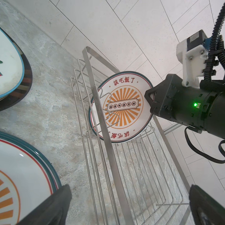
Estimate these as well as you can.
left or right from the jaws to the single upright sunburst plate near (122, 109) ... Left.
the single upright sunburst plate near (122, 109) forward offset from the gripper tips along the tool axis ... 23.1 centimeters.
